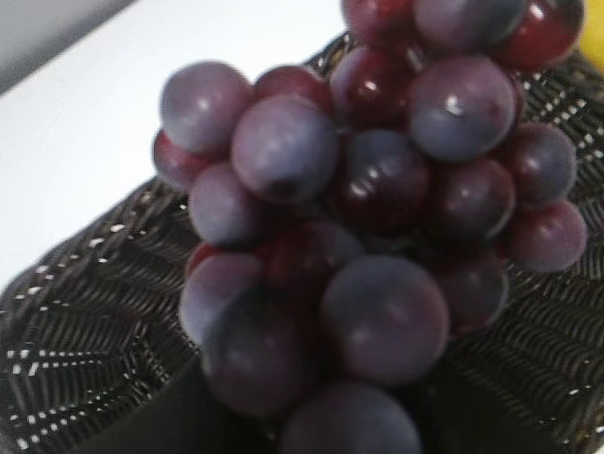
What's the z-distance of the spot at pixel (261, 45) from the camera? 28.3 cm
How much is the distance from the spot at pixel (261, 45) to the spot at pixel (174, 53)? 5.1 cm
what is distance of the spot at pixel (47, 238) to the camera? 27.6 cm
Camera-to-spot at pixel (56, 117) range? 28.4 cm
